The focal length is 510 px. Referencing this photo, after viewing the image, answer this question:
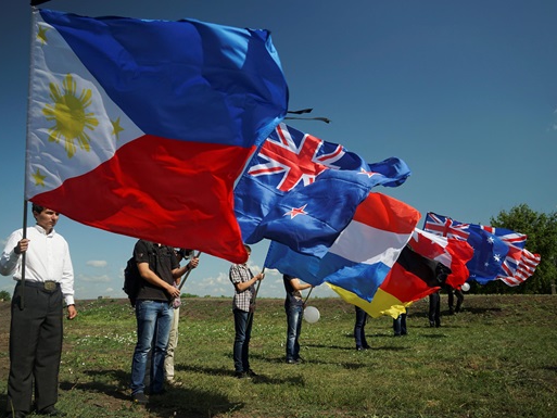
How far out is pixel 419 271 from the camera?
1109cm

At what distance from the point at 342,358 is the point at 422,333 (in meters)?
7.01

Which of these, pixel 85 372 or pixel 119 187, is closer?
pixel 119 187

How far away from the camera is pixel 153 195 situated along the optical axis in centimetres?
579

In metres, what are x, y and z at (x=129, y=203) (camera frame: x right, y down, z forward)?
(-1.68, -0.06, 5.79)

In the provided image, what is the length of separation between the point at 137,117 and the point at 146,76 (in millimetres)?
499

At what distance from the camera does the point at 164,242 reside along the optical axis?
5.69 m

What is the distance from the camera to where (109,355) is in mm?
11837

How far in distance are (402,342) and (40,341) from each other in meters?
11.5

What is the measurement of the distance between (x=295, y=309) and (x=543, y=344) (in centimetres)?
796

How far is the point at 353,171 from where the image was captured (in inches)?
360

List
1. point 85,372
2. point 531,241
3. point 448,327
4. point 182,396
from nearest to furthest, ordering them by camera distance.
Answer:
1. point 182,396
2. point 85,372
3. point 448,327
4. point 531,241

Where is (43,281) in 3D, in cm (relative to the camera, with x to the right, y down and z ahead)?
(-275, 85, 605)

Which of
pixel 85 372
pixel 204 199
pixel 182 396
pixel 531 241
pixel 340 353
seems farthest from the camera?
pixel 531 241

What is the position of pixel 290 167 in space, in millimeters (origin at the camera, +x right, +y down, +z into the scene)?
(216, -738, 9053)

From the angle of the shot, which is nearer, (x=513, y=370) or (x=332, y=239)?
(x=332, y=239)

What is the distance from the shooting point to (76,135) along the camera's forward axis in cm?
593

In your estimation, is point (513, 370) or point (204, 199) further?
point (513, 370)

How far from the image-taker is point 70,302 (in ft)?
21.4

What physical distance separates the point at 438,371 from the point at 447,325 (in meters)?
12.8

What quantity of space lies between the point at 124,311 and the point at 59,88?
27.1 metres

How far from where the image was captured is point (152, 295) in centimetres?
702

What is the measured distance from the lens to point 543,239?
2321 inches
